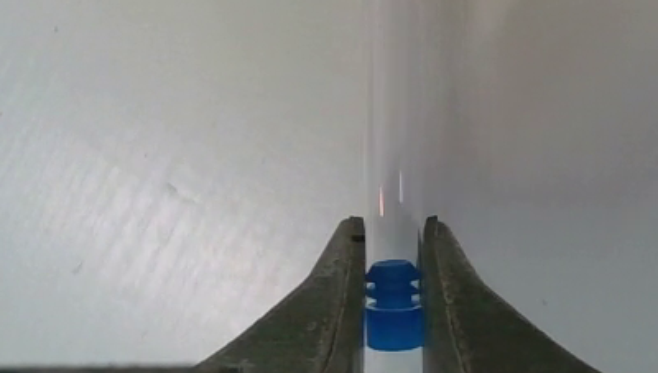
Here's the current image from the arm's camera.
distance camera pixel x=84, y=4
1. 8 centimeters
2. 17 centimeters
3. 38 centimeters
2

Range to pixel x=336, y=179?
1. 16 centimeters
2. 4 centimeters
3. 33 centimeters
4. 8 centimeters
1

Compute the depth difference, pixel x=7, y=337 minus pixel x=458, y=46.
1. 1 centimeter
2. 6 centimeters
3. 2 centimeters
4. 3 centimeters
4

